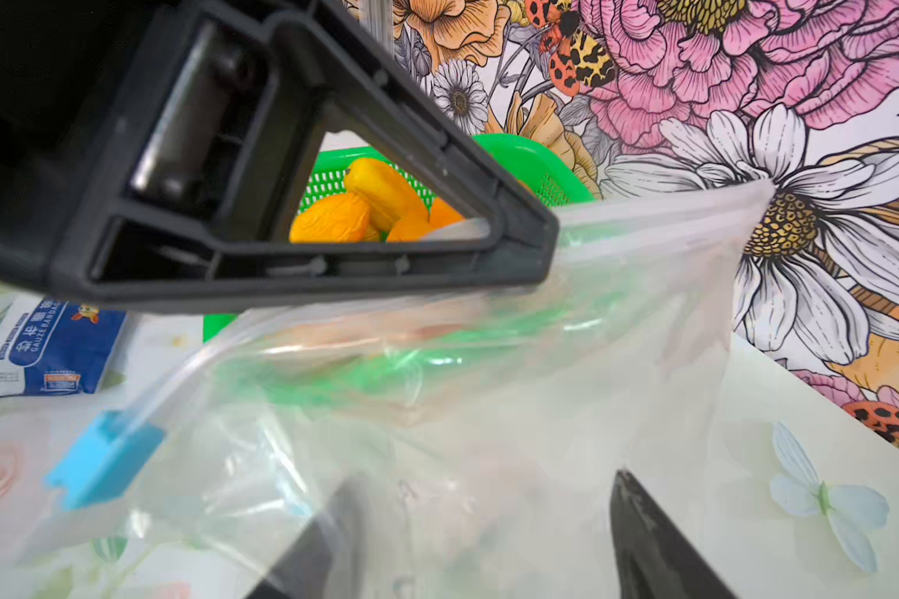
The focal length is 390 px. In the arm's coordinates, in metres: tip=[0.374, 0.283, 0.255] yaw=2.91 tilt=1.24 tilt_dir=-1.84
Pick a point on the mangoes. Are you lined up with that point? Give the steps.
Mangoes: at (332, 218)
Going straight down, the gripper lands: below the picture
Gap right in the picture ≈ -0.133 m
Gap up in the picture ≈ 0.254 m
Picture right, in the arm's axes = (cos(yaw), sin(yaw)) = (cos(2.91), sin(2.91)) = (-0.973, 0.230)
Picture up, in the arm's axes = (-sin(yaw), cos(yaw)) = (-0.230, -0.973)
Move = gap right · picture right + gap up · picture up = -0.133 · (-0.973, 0.230) + 0.254 · (-0.230, -0.973) = (0.071, -0.278) m
Target = tip + move = (0.374, 0.283) + (0.071, -0.278) = (0.445, 0.005) m
Distance to move = √(0.071² + (-0.278)²) = 0.287 m
Lined up (within 0.02 m)? 0.287 ≥ 0.02, so no
